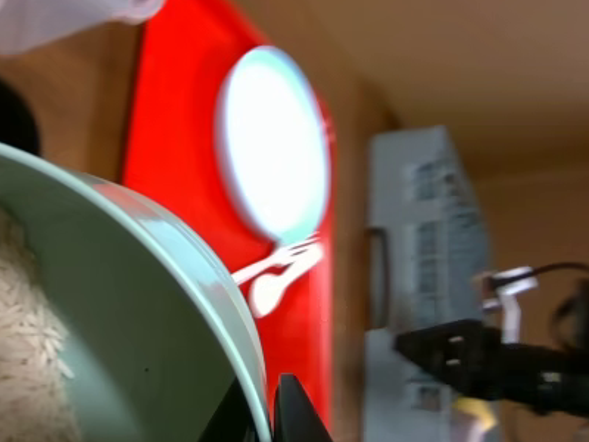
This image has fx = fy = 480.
What depth would a depth sensor at the camera report for the point at 96,59? Looks like 294 mm.
Distance of the point at 545,176 from the lens? 1083 mm or so.
Which lies at the greater depth: the point at 443,204 or the point at 555,148? The point at 555,148 is farther.
